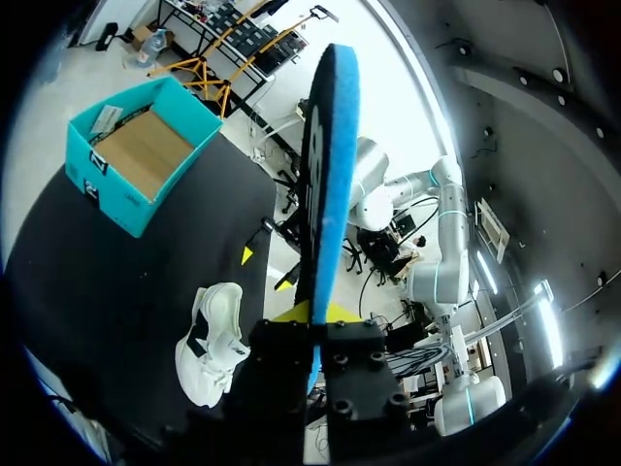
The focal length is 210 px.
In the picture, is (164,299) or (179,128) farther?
(179,128)

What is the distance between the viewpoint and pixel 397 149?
3252 mm

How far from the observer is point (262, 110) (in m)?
2.780

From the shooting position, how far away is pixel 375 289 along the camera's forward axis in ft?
13.005

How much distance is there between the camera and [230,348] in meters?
0.286

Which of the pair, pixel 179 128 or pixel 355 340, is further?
pixel 179 128

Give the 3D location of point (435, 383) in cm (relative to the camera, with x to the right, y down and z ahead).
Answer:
(253.8, 328.5, 280.1)

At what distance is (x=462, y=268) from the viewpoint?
17.55 inches

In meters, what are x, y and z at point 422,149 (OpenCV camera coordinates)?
(1.983, -1.447, 3.206)

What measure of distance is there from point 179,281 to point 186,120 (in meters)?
0.501

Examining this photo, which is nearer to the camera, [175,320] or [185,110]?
[175,320]

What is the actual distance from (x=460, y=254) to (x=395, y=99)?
314.7 centimetres

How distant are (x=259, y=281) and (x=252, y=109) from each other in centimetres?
308.6

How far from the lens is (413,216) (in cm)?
441.2

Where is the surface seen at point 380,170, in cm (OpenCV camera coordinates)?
(14.3, -12.6, 41.6)

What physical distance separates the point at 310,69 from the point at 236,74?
1150 millimetres

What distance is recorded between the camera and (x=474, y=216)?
3.800 m

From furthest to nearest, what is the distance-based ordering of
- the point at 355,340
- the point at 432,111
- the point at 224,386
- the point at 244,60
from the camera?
the point at 432,111 → the point at 244,60 → the point at 224,386 → the point at 355,340

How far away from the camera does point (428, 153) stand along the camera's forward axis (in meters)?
3.258

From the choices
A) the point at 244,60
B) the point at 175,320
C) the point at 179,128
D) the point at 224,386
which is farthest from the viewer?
the point at 244,60

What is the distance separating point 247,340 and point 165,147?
622 mm

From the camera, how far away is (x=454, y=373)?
498 mm

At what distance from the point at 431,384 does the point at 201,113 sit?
5.216 metres
